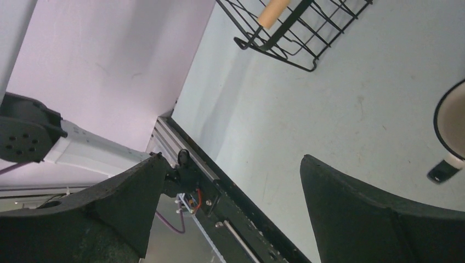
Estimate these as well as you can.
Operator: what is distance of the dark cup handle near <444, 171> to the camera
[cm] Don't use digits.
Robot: twenty-two centimetres
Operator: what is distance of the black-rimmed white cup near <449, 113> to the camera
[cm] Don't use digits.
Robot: twenty-two centimetres
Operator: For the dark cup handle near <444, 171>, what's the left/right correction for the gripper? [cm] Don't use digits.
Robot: twenty centimetres to the right
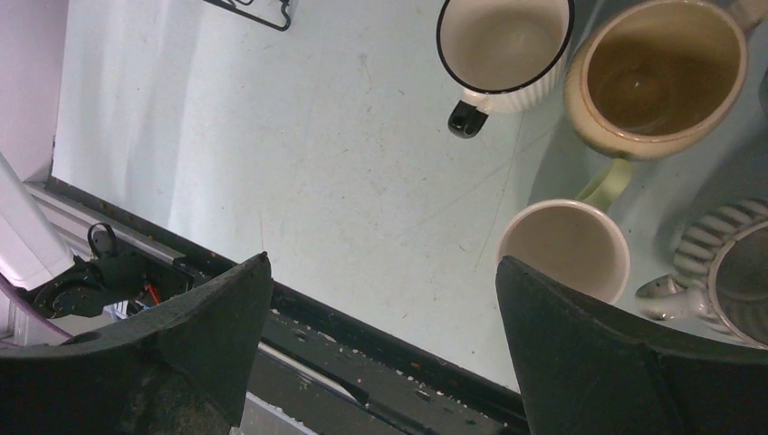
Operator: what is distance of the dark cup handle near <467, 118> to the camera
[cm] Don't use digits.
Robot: twenty-eight centimetres
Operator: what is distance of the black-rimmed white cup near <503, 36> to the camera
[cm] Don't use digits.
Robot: thirty-four centimetres
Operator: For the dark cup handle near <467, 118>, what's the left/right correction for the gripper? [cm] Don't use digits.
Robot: six centimetres to the right
